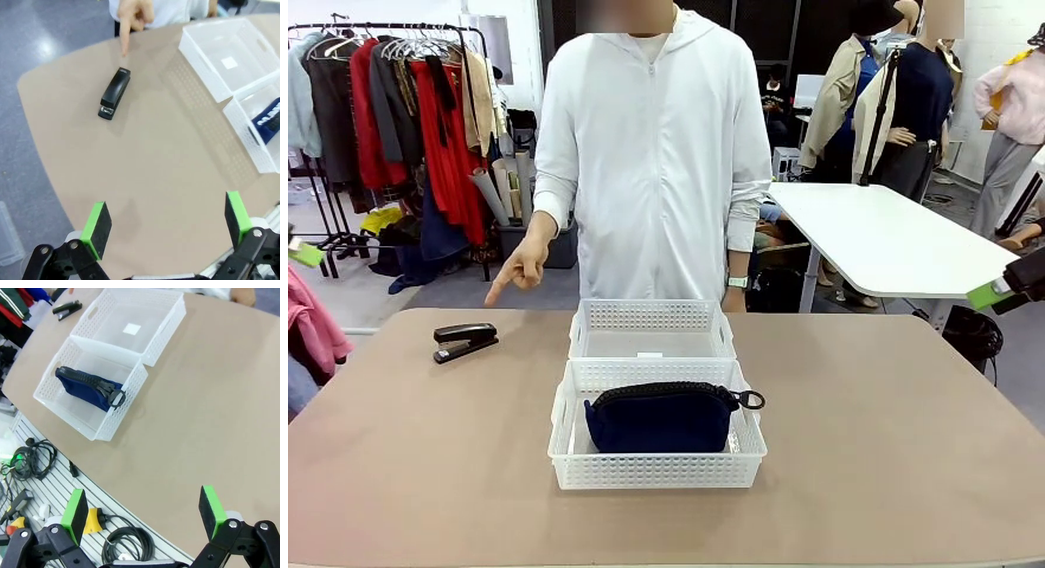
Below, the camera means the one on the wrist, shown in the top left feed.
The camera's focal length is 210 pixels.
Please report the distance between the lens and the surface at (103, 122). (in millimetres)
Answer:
About 452 mm.
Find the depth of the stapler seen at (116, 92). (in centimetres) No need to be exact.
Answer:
About 41 cm.
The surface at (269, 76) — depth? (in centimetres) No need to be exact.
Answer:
About 50 cm.
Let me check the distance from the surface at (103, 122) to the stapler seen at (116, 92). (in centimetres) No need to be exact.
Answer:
About 7 cm.
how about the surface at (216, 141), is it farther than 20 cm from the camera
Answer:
Yep.
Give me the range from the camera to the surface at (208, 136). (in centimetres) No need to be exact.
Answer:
About 49 cm.
